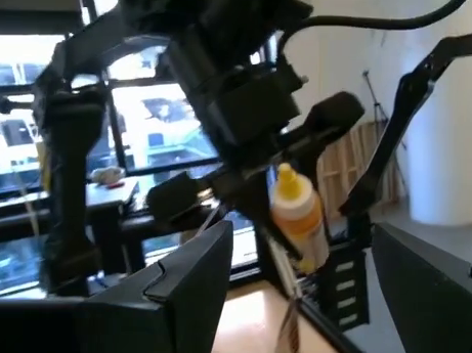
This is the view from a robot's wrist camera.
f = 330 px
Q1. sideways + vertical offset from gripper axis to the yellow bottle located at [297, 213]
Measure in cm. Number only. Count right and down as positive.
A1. 0.6, 3.7

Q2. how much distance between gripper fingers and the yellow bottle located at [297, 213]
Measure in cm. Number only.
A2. 10.0

